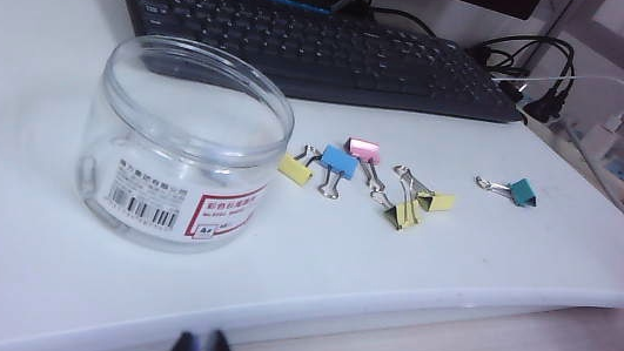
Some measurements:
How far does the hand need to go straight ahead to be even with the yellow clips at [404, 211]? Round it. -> 23 cm
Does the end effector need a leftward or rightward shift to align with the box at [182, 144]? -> left
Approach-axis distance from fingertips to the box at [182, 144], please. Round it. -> 13 cm
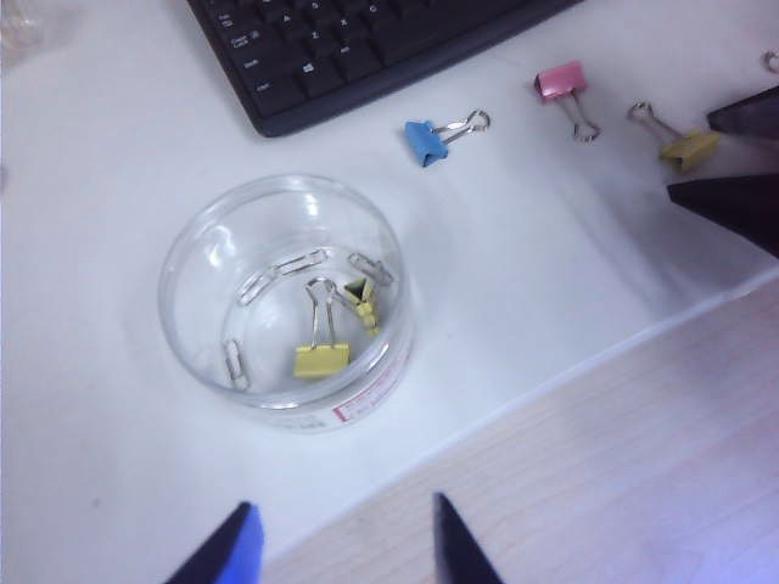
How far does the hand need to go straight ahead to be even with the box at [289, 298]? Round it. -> 18 cm
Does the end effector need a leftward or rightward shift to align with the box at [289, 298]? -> left
